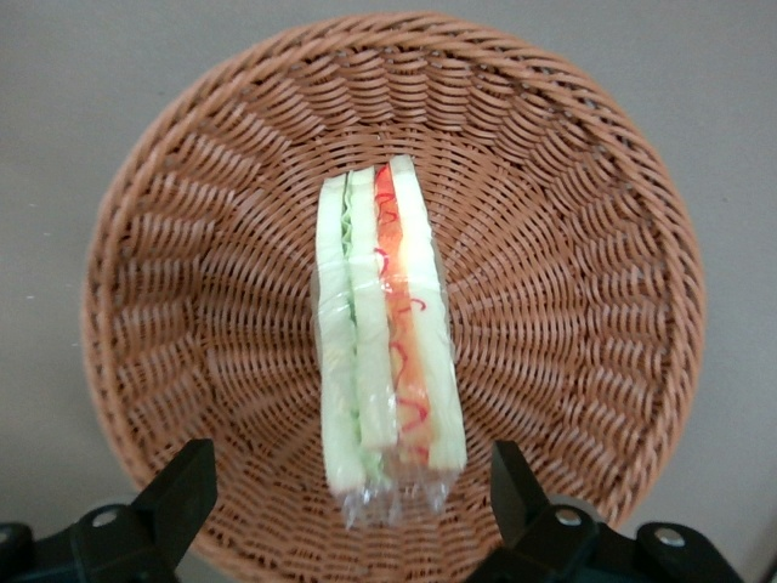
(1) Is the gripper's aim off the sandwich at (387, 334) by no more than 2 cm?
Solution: No.
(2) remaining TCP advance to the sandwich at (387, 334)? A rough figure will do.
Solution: Around 1 cm.
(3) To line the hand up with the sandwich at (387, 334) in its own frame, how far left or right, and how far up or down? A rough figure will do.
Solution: 1 cm right, 4 cm up.
